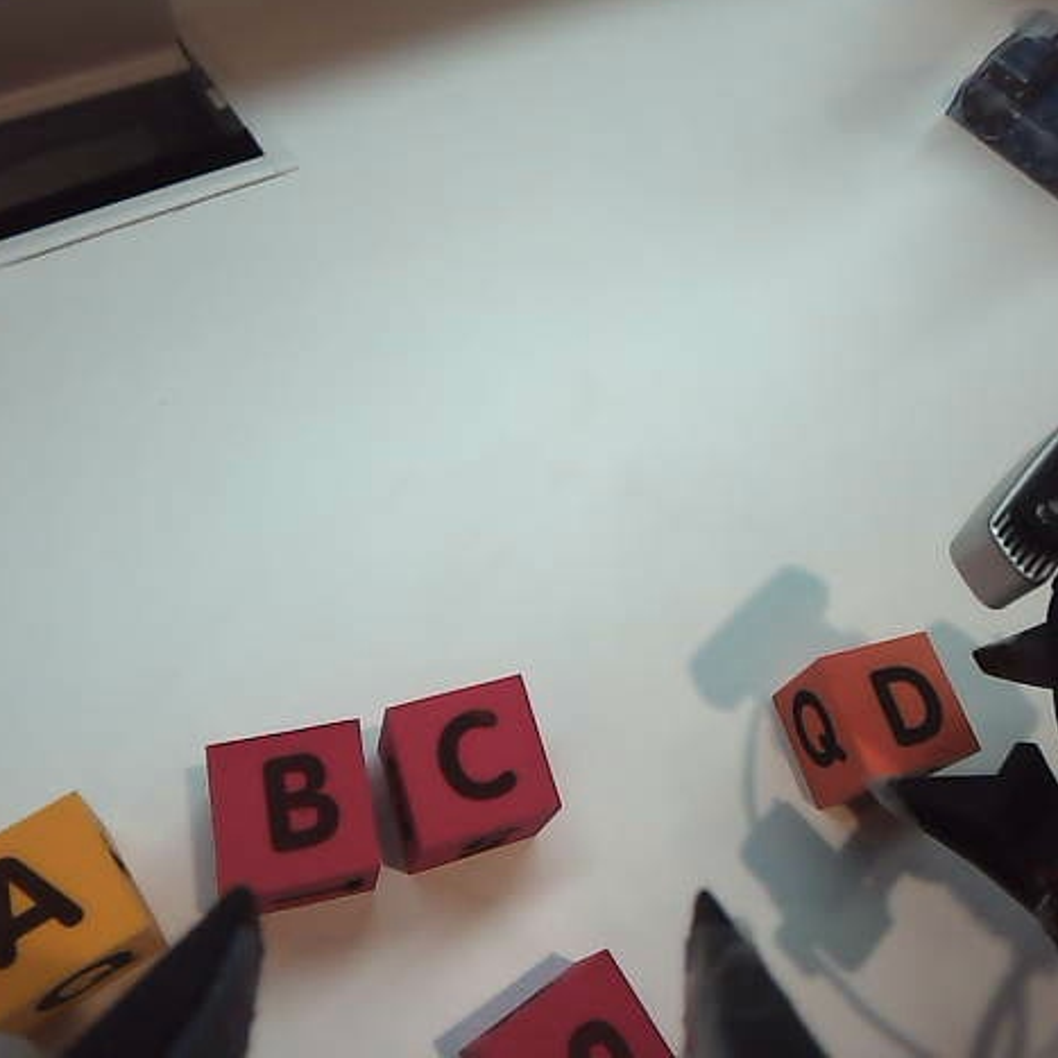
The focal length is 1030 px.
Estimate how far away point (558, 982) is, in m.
0.33
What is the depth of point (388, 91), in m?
0.57
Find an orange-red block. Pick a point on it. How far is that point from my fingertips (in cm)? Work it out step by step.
Where the fingertips would meet: pixel (471, 929), depth ≈ 9.5 cm
Orange-red block: pixel (873, 712), depth ≈ 39.8 cm
Ahead = object depth - fingertip depth = 39.8 - 9.5 = 30.3 cm
Right of the fingertips ≈ 12.6 cm
Down from the fingertips ≈ 3.8 cm
Straight-line distance = √(ahead² + right² + down²) = √(30.3² + 12.6² + 3.8²) = 33.0 cm
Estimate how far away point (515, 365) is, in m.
0.50
